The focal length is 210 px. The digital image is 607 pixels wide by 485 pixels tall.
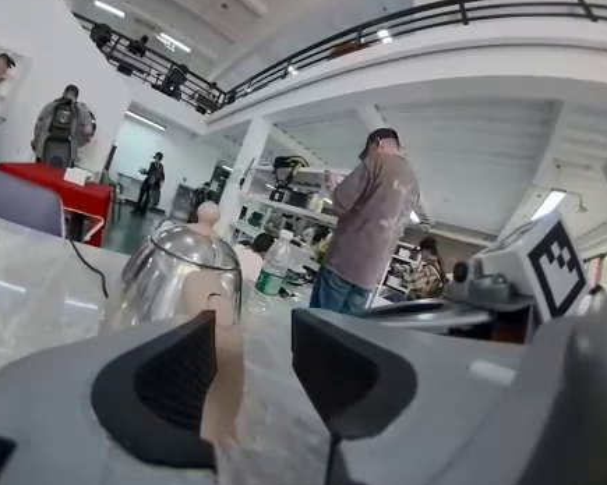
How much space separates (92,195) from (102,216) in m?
0.146

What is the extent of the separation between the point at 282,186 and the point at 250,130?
135.8cm

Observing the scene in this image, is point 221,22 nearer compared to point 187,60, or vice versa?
point 221,22

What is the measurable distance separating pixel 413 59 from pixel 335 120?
1647 millimetres

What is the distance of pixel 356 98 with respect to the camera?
74.47 inches

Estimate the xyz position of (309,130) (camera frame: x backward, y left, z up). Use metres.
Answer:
(-3.375, -0.159, 1.932)

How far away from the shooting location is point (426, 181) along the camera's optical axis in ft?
12.655

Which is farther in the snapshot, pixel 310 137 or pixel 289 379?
pixel 310 137

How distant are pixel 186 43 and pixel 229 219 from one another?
21.534 feet

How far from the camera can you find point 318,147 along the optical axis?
3.932 metres

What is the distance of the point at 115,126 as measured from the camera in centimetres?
194.2

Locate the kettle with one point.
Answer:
[179,266]

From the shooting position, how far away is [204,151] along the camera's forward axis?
5000mm

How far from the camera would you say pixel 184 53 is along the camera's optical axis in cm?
449.6

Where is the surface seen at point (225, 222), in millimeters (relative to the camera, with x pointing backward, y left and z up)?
(-2859, 1108, 276)

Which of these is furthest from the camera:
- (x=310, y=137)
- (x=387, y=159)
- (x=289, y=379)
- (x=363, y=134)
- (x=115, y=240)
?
(x=310, y=137)

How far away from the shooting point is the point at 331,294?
1.131m

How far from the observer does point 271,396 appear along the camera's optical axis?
285mm
